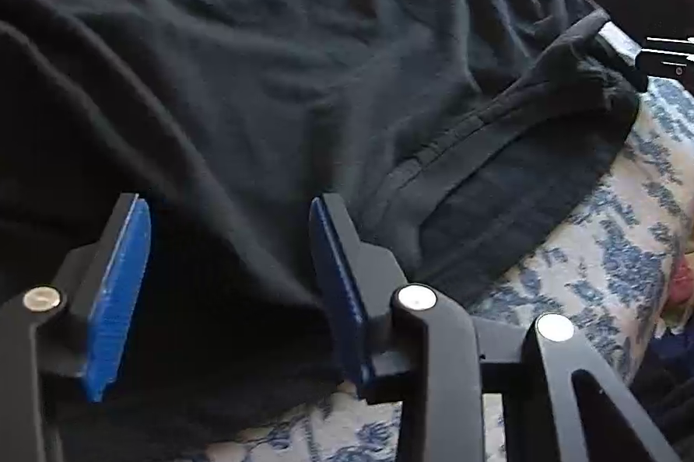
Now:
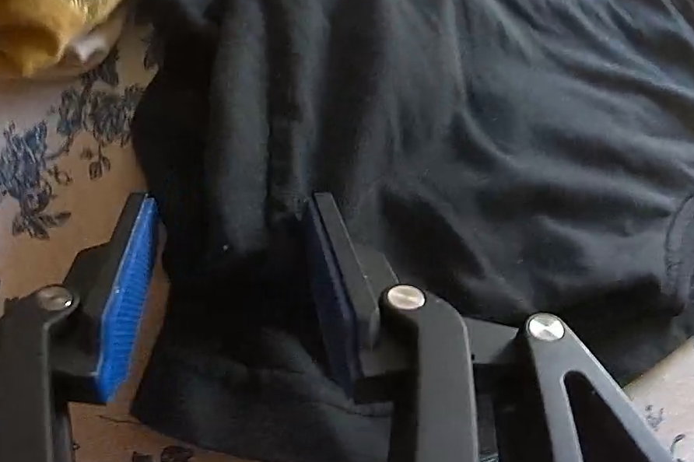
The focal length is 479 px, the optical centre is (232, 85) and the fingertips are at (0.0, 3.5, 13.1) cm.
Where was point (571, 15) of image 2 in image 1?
[280, 1]
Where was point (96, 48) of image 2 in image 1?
out of view
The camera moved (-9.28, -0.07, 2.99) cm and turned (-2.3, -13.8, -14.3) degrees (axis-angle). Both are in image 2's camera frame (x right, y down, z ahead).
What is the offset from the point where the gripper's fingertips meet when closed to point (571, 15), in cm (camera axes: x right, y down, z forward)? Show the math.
Same point in image 1: (280, 1)
Lens distortion: too large to triangulate
Depth ≈ 22.4 cm
Right of the camera ≈ 19.6 cm
Down from the camera ≈ -4.0 cm
From the fingertips = (right, down, depth) - fingertips = (19.6, -4.0, 22.4) - (0.0, 3.5, 13.1) = (19.6, -7.5, 9.3) cm
Would closing now pinch that exact spot? no
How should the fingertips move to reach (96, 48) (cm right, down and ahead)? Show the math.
Same point in image 1: out of view, so can't triangulate
Depth ≈ 16.8 cm
Right of the camera = (x - centre x) * depth / focal length = (96 - 232) * 16.8 / 479 = -4.8 cm
Down from the camera = (y - centre y) * depth / focal length = (48 - 85) * 16.8 / 479 = -1.3 cm
From the fingertips = (right, down, depth) - fingertips = (-4.8, -1.3, 16.8) - (0.0, 3.5, 13.1) = (-4.8, -4.8, 3.7) cm
Would closing now pinch that exact spot? no
